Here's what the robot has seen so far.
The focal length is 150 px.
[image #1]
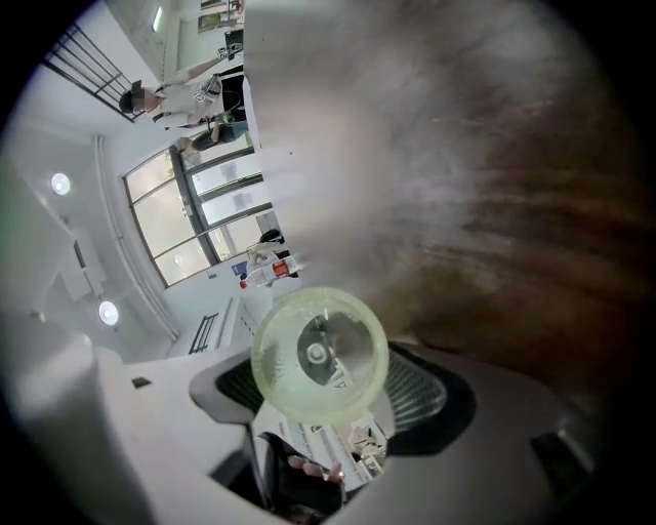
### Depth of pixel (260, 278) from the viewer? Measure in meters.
0.52 m

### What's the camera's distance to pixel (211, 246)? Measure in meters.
3.37 m

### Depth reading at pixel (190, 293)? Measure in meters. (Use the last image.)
3.19 m

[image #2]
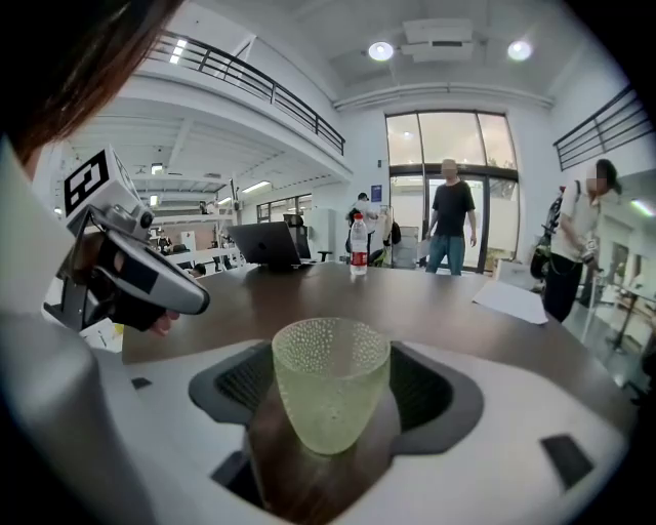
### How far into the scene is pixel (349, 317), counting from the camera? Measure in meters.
0.29 m

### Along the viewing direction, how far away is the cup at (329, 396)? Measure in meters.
0.07 m

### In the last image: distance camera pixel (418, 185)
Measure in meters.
3.29 m

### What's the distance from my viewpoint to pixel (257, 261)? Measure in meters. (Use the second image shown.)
0.67 m

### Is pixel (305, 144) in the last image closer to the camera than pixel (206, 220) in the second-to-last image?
yes

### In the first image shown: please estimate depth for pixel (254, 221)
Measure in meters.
3.64 m

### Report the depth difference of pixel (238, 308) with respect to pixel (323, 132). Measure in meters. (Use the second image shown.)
-2.57 m

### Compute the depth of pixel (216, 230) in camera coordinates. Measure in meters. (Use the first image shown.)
3.34 m

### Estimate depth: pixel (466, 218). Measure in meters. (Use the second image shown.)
2.84 m

